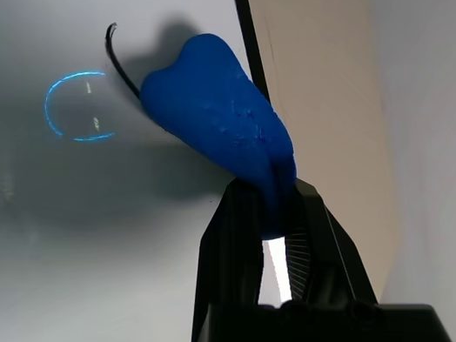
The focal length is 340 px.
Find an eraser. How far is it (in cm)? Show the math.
Location: (216, 114)
Edge pixels: (184, 142), (249, 80)
Span in pixels = √((249 - 184)² + (142 - 80)²) = 90 px
Actual span ≈ 3.2 cm
Depth = focal length × actual span / span in pixels = 340 × 3.2 / 90 = 12.1 cm
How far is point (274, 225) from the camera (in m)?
0.12
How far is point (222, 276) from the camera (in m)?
0.08
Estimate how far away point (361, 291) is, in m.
0.08
